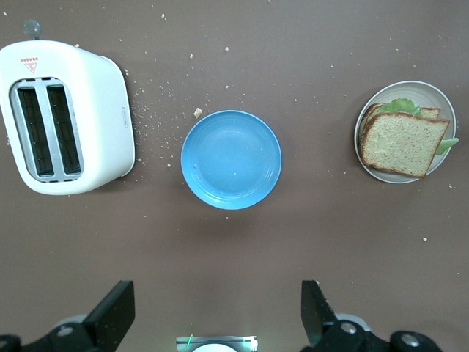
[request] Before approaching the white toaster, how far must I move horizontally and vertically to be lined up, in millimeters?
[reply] Getting the TCP in line with the white toaster takes 251 mm left and 155 mm up.
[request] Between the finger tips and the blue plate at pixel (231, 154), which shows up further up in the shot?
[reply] The blue plate at pixel (231, 154) is further up in the shot.
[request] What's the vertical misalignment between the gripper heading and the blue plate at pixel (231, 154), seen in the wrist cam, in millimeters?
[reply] In the wrist view, the vertical jog that puts the tool tip in line with the blue plate is 76 mm up.
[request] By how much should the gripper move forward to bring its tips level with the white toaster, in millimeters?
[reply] In the pointing direction, the distance still to close between the jaws and the white toaster is 275 mm.
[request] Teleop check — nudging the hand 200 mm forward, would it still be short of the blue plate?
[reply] yep
